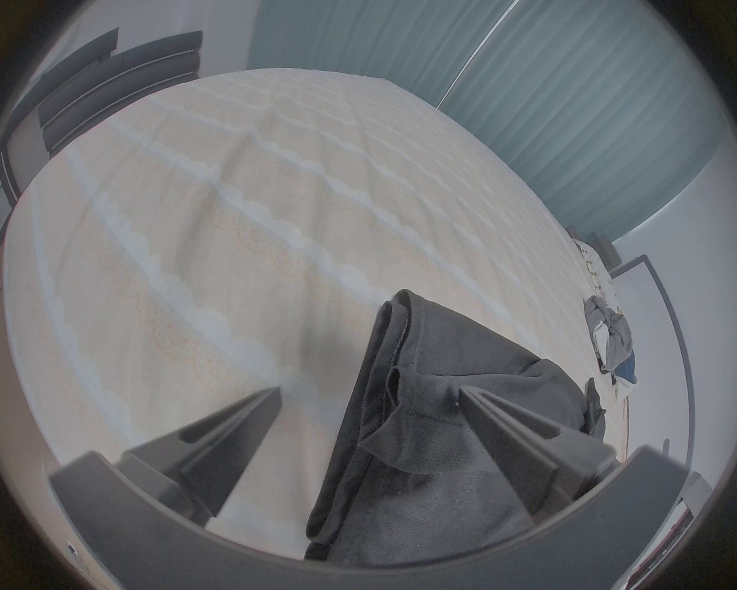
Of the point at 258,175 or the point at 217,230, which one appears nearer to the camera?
the point at 217,230

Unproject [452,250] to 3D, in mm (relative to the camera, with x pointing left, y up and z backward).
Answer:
(-89, 47, -197)

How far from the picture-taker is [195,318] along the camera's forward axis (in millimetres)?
86

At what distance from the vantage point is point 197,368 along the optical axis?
0.256 feet

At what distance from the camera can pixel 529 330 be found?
0.20 m

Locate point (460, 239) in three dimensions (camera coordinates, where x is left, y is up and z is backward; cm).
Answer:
(-10.8, 6.4, -21.3)

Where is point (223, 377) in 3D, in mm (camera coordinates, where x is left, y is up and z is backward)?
(72, -41, -83)

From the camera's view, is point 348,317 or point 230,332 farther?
point 348,317

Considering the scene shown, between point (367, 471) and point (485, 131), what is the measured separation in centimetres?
154.4

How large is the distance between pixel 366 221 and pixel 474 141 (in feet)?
2.80

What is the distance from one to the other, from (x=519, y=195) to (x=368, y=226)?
26.25 inches

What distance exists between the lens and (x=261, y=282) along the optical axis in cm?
11.0

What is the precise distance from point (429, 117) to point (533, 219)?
1.519 feet

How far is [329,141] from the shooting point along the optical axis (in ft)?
0.65

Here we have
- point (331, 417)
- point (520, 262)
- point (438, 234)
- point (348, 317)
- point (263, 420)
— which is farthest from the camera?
point (520, 262)

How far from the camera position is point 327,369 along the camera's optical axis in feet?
0.35

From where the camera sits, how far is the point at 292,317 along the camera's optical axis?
0.358ft

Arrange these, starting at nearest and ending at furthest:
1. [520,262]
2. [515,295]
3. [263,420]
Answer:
[263,420] < [515,295] < [520,262]

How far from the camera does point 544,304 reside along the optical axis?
254 millimetres

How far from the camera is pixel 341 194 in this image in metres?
0.17

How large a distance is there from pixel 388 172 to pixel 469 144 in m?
0.58

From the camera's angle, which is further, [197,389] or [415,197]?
[415,197]

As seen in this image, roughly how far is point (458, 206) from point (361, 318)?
0.23 metres
